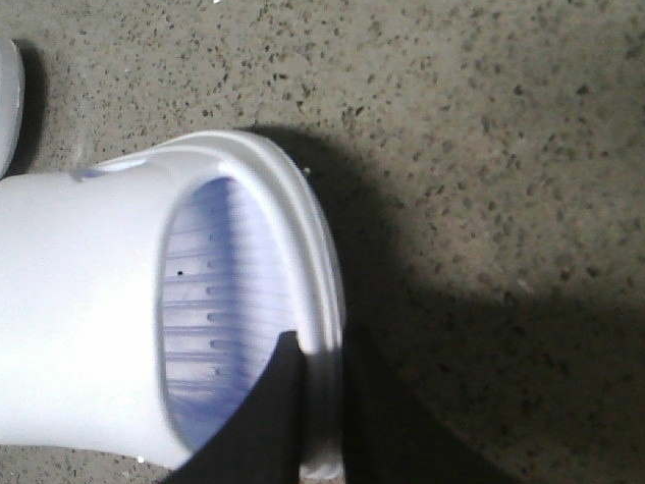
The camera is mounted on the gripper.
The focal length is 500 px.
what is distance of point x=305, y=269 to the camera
approximately 11.1 centimeters
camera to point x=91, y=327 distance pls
approximately 13.3 centimeters
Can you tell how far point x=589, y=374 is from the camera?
approximately 11.2 centimeters
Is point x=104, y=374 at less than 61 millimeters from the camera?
no
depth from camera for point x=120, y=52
approximately 21.9 centimeters
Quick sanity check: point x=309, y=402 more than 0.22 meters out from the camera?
no
